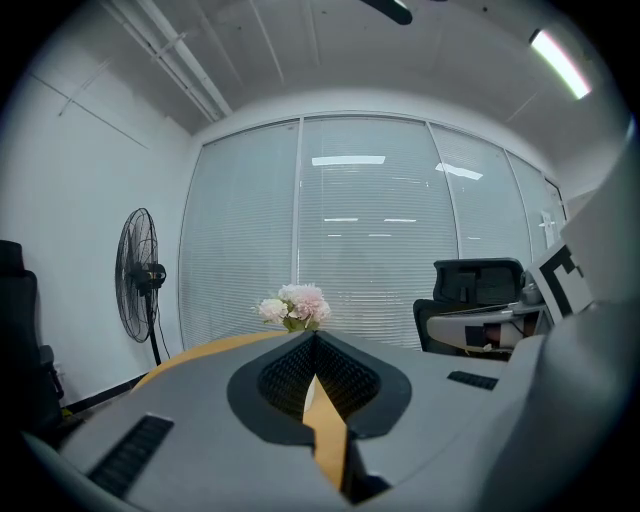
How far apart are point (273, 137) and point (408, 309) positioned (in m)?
1.659

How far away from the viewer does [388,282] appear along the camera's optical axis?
0.871 meters

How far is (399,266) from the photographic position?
2.862 feet

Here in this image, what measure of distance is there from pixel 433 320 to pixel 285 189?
108.2 cm

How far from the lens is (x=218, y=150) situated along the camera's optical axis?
44.44 inches

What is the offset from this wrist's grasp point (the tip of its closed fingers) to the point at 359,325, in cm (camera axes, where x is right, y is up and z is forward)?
(23.6, -37.6, 75.7)

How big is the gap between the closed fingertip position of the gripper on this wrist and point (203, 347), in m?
0.785

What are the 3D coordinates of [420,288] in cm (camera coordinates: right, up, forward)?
(63.4, -20.6, 84.1)

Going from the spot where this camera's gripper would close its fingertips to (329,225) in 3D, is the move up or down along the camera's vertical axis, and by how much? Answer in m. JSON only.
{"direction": "up", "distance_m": 0.247}

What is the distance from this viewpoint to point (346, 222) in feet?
3.061

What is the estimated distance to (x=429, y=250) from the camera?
858 mm

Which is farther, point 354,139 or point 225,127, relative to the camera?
point 225,127

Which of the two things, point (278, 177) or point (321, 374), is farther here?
point (278, 177)

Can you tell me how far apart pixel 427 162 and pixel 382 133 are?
42.1cm

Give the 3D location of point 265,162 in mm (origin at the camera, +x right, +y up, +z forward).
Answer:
(-428, 738, 1042)

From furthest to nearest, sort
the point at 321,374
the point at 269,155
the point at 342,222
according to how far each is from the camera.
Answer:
the point at 269,155, the point at 342,222, the point at 321,374

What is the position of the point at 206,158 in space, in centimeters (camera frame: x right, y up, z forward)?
(-113.0, 97.5, 114.0)

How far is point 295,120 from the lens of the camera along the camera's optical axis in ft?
3.447

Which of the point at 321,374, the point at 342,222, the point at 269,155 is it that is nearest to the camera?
the point at 321,374

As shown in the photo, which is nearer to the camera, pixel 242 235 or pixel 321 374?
pixel 321 374

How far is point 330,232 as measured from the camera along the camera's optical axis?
939mm

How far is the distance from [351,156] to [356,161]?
0.188 ft

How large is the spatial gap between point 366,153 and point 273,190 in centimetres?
73.3

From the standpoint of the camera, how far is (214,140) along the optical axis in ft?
3.751

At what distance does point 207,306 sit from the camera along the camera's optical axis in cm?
100.6

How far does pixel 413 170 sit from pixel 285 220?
3.250ft

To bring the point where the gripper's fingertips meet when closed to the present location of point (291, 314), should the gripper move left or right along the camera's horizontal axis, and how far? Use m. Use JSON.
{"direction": "left", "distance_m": 0.062}
